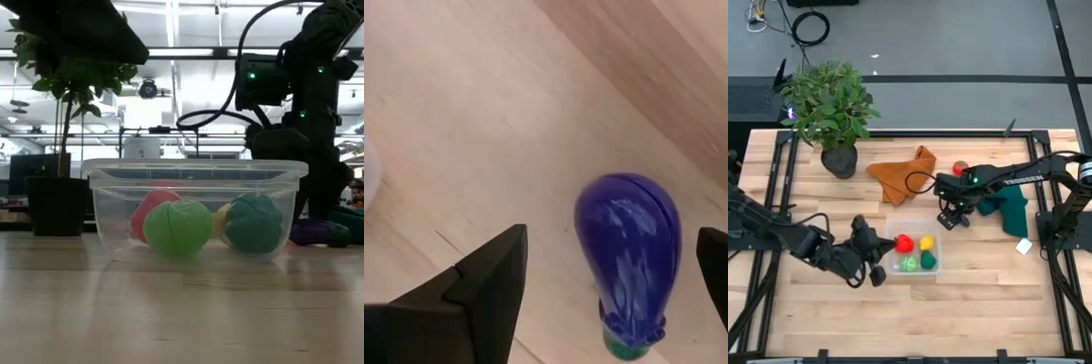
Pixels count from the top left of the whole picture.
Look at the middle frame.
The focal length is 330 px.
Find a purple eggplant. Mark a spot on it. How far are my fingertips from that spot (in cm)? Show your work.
Where the fingertips would meet: pixel (611, 242), depth ≈ 10.9 cm
Purple eggplant: pixel (629, 243), depth ≈ 10.6 cm
Ahead = object depth − fingertip depth = 10.6 − 10.9 = -0.3 cm
Right of the fingertips ≈ 0.5 cm
Down from the fingertips ≈ 0.0 cm
Total distance = √(ahead² + right² + down²) = √((-0.3)² + 0.5² + 0.0²) = 0.6 cm
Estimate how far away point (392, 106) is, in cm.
13.5
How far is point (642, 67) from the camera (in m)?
0.119
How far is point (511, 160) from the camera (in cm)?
13.4
